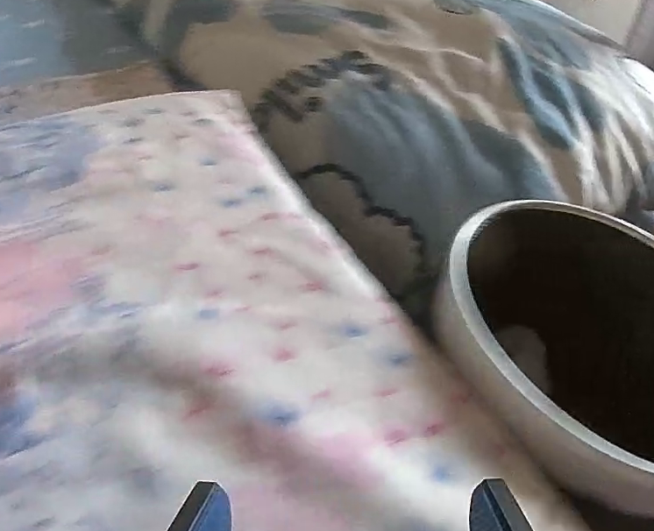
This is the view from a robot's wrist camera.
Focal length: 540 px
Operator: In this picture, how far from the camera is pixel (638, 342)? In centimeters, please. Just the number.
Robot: 32.9
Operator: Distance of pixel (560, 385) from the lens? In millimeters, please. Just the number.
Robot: 374
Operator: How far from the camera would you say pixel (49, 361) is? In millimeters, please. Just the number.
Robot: 187
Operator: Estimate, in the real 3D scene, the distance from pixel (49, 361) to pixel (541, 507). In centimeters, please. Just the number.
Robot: 19.2
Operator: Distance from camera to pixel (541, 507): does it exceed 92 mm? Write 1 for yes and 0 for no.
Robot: 1
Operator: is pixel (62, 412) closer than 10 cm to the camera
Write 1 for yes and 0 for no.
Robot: 0
